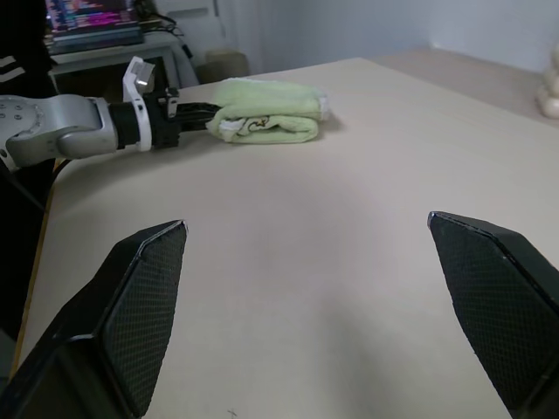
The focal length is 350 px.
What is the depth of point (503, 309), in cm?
6.9
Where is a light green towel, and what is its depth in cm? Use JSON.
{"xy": [260, 113], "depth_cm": 42.5}
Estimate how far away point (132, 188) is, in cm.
37.0
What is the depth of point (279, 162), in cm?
39.0
